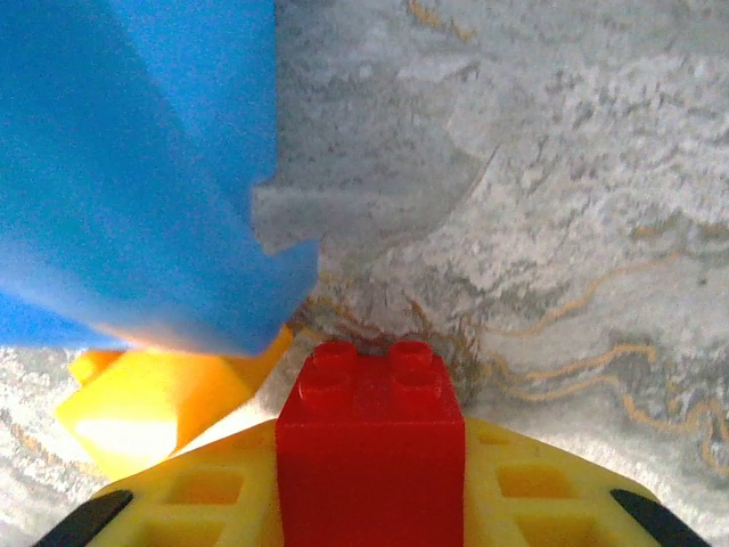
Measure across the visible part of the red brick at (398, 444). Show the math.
Physical size ~ 2.9 cm
Edge pixels: (276, 444), (464, 444)
Apparent size = 464 - 276 = 188 px
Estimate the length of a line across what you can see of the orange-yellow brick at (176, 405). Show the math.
Physical size ~ 3.4 cm
Edge pixels: (58, 420), (252, 396)
Apparent size = sqrt((252 - 58)**2 + (420 - 396)**2) = 195 px
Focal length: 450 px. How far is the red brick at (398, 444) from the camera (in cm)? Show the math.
Depth = focal length * physical size / apparent size = 450 * 2.9 / 188 = 6.9 cm
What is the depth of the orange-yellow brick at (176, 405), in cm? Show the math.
Depth = focal length * physical size / apparent size = 450 * 3.4 / 195 = 7.8 cm
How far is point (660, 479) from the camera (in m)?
0.105
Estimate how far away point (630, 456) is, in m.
0.105
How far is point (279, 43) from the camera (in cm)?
9.2
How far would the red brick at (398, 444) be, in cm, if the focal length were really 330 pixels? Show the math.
Depth = focal length * physical size / apparent size = 330 * 2.9 / 188 = 5.1 cm
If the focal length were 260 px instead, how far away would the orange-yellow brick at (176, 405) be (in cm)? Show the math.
Depth = focal length * physical size / apparent size = 260 * 3.4 / 195 = 4.5 cm
